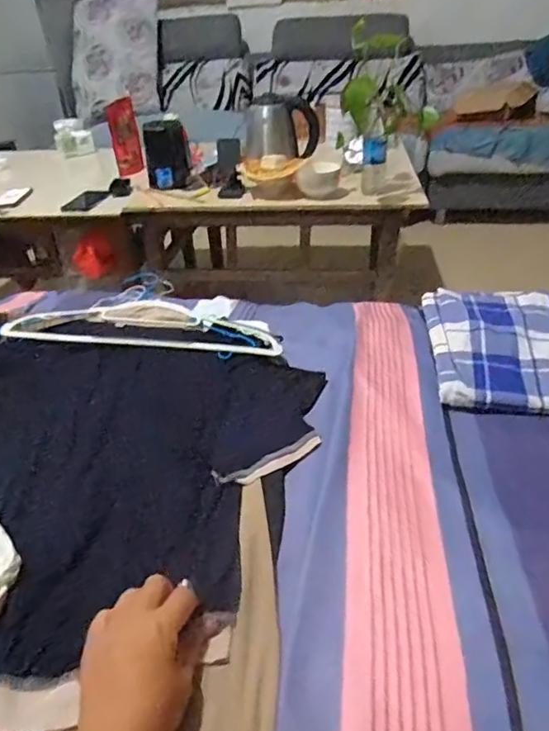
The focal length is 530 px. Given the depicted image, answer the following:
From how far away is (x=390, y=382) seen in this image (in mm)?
793

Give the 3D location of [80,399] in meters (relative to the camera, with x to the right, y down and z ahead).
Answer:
(-0.268, 0.047, 0.734)

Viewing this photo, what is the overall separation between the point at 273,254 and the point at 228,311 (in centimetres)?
62.9

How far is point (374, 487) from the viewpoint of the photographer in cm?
62.4

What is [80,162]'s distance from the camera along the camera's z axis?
2008 millimetres

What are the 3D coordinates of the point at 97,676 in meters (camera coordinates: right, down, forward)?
(-0.133, 0.234, 0.399)

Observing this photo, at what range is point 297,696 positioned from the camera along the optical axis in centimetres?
42.7

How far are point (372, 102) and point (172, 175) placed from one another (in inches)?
23.31

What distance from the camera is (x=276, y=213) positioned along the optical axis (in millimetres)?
1515

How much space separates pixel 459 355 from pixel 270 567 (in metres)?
0.424

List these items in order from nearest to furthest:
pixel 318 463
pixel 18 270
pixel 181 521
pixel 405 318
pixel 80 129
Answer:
pixel 181 521 → pixel 318 463 → pixel 405 318 → pixel 18 270 → pixel 80 129

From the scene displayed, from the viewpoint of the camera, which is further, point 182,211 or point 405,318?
point 182,211

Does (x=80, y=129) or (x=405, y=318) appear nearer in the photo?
(x=405, y=318)

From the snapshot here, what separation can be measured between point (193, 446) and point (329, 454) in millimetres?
172

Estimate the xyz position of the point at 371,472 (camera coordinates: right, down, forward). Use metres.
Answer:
(0.118, 0.130, 0.644)

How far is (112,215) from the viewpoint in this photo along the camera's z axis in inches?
57.92

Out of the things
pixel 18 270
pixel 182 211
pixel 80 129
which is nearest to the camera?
pixel 182 211

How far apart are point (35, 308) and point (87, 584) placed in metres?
0.681

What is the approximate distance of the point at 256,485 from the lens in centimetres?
60.6

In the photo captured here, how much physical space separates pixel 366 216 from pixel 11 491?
117.2 centimetres

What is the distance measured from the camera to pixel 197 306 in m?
1.087

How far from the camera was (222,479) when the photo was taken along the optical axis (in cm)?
61.8

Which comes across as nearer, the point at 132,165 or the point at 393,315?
the point at 393,315
